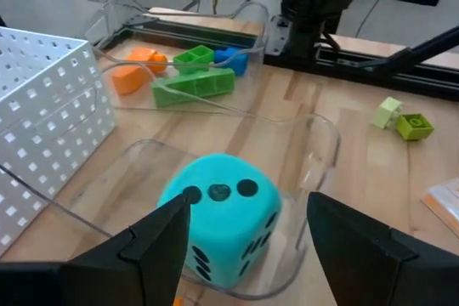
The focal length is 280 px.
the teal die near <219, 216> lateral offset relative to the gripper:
Left: 1.5 cm
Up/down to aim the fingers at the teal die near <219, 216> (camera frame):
Down
